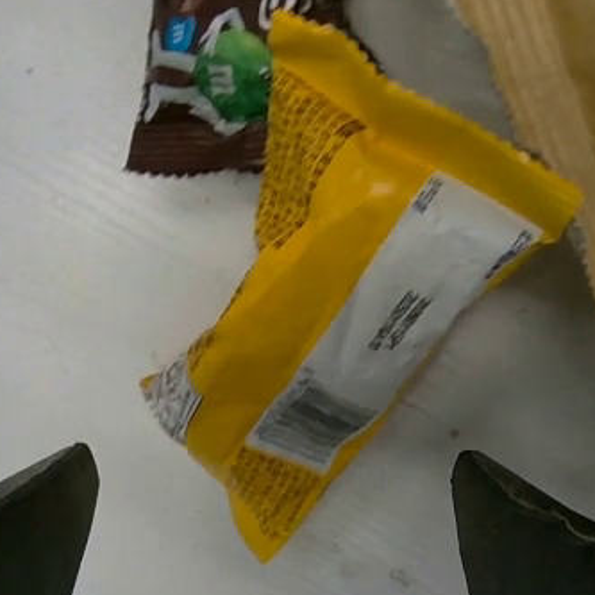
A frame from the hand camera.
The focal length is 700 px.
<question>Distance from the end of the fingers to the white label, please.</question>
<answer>0.04 m.</answer>
